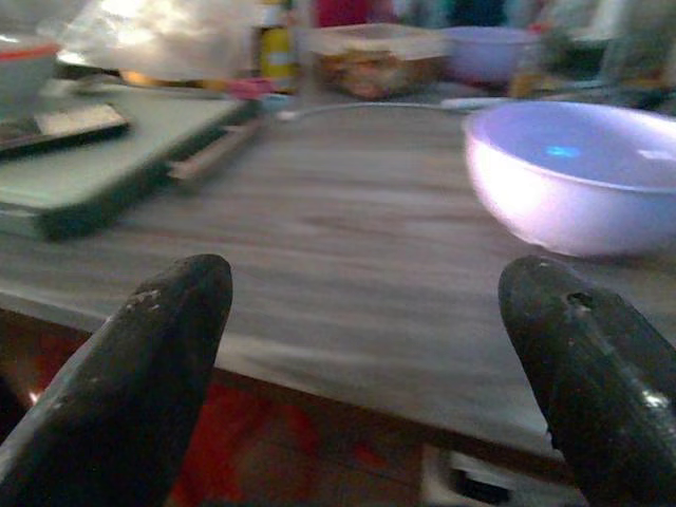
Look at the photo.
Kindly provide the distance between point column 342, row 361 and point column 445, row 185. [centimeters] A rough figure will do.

18

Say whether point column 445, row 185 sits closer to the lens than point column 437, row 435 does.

No.

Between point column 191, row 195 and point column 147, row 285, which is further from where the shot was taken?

point column 191, row 195

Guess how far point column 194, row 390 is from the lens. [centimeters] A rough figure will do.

7

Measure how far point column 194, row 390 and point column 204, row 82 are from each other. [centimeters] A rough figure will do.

46

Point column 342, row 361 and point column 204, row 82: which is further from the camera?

point column 204, row 82

